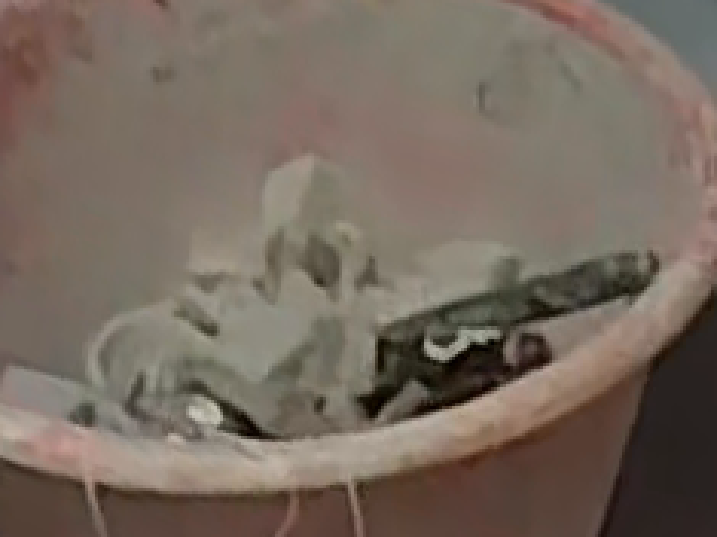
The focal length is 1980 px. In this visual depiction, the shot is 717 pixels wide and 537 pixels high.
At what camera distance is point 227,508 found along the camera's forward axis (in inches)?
21.30

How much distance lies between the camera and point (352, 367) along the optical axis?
0.720 meters

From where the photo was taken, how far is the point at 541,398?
20.90 inches

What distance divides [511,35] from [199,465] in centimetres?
30.1

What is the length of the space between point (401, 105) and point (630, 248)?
0.151m

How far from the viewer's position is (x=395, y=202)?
2.588 ft

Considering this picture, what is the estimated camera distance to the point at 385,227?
31.18 inches

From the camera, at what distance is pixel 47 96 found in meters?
0.758

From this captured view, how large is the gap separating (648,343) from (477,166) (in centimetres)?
23.6

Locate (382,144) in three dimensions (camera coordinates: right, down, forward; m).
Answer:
(0.010, -0.049, 0.796)

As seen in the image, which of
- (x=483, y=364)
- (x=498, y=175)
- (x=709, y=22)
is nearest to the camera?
(x=483, y=364)

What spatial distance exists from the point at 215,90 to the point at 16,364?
0.443ft

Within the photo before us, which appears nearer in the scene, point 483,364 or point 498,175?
point 483,364

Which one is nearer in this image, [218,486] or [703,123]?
[218,486]

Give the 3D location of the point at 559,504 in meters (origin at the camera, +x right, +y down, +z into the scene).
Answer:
(0.059, 0.069, 0.575)

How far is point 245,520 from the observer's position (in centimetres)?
53.9

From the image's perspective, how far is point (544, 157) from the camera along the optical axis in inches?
29.06

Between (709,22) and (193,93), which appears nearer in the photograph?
(193,93)

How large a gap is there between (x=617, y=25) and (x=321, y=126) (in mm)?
139

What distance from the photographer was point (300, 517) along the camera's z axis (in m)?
0.551

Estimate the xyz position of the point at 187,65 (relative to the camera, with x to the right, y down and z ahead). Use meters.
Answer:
(-0.066, -0.079, 0.786)

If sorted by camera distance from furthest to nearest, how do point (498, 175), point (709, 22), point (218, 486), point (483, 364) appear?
1. point (709, 22)
2. point (498, 175)
3. point (483, 364)
4. point (218, 486)

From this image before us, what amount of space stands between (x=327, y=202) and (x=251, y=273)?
4.1 centimetres
